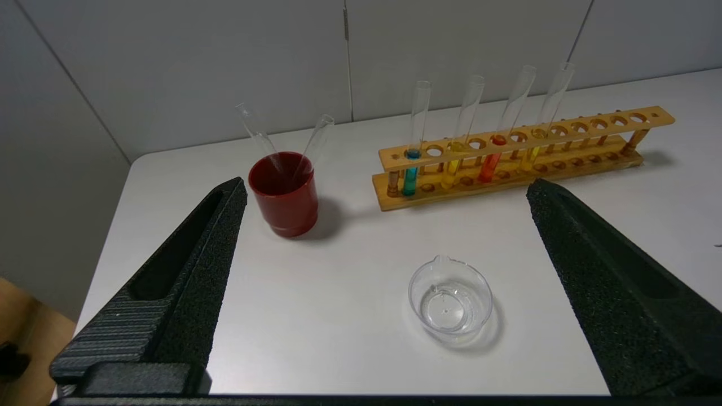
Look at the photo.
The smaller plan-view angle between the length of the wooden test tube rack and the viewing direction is 82 deg.
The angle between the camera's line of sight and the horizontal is 50 deg.
